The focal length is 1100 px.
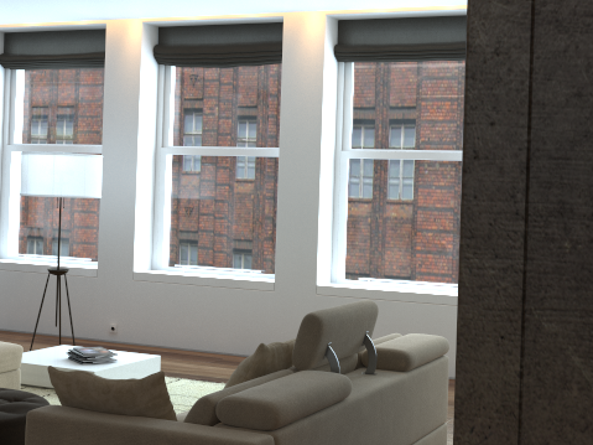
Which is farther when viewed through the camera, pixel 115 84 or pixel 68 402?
pixel 115 84

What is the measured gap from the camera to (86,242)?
35.4ft

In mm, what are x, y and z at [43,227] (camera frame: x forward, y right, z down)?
(10990, -2546, 50)

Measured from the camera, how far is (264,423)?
410 cm

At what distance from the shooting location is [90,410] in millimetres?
4336

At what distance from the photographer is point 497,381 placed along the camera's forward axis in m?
1.71

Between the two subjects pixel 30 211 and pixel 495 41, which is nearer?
pixel 495 41

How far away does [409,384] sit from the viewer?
18.2ft

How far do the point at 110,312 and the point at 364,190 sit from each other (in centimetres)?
268

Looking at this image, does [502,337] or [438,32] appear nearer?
[502,337]

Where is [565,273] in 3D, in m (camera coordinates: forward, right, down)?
(1.67, 0.40, 0.08)

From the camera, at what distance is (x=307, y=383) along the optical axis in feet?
14.8

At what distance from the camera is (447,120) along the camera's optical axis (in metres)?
9.36

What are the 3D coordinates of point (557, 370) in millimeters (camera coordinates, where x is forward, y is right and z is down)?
(1675, 391, 220)

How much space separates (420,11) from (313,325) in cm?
483

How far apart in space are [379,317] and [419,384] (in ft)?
11.6

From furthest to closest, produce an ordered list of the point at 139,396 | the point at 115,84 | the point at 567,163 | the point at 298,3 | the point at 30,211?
the point at 30,211, the point at 115,84, the point at 298,3, the point at 139,396, the point at 567,163

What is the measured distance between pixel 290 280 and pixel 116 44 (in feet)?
9.22

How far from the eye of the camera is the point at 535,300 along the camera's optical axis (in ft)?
5.53

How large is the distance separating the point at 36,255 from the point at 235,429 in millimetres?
7238

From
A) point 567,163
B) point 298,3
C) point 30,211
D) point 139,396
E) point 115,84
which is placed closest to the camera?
point 567,163

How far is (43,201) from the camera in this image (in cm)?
1099

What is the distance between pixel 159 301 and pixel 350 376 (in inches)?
194
